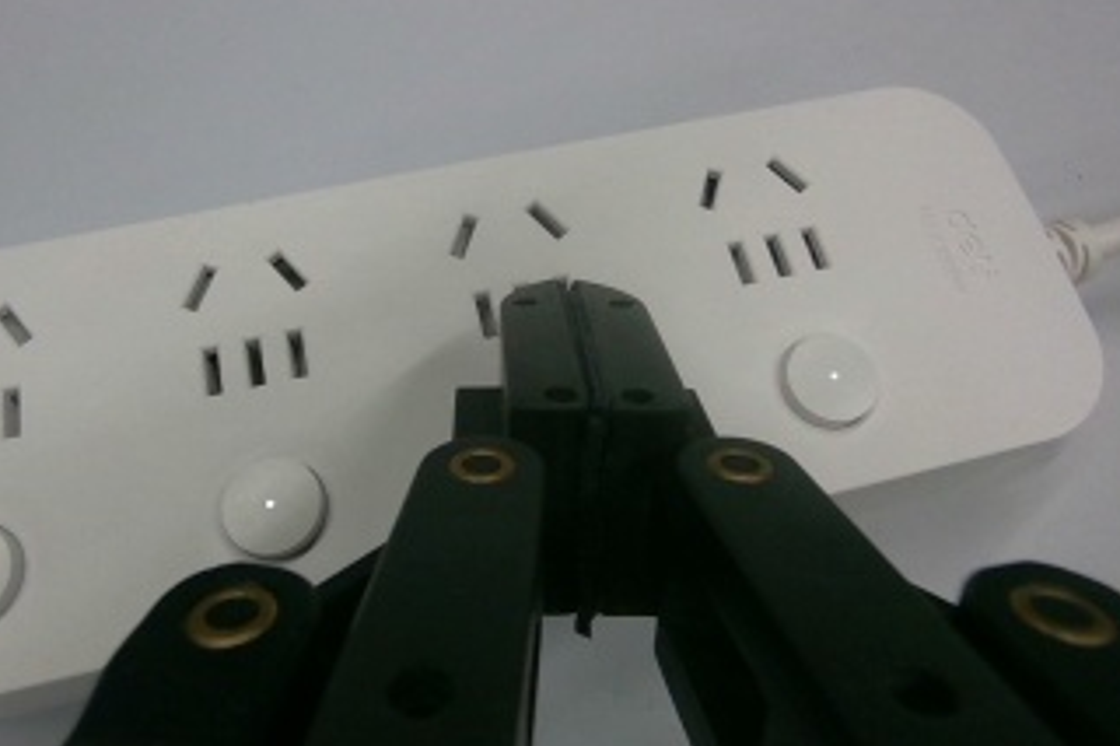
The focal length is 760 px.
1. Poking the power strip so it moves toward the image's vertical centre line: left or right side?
left
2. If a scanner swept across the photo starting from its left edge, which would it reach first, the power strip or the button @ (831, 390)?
the power strip
